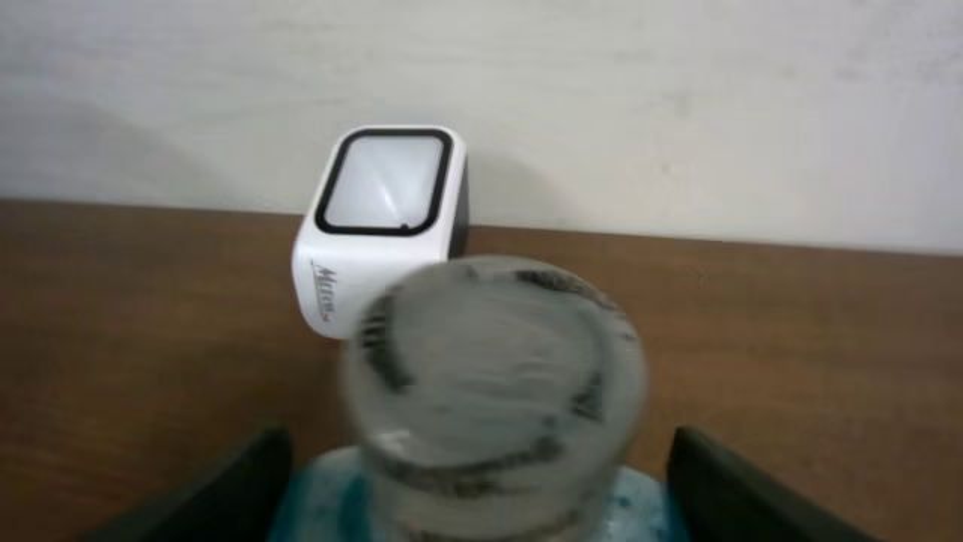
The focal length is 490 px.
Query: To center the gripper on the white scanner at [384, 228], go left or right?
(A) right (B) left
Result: B
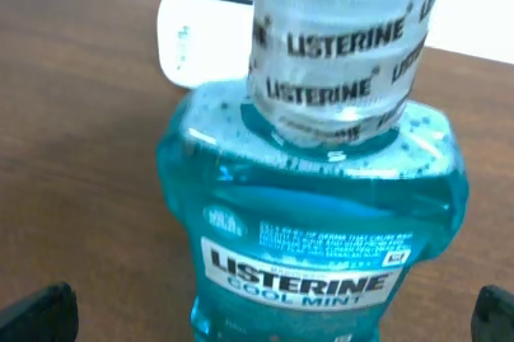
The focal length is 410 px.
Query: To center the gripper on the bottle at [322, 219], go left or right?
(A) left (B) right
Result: B
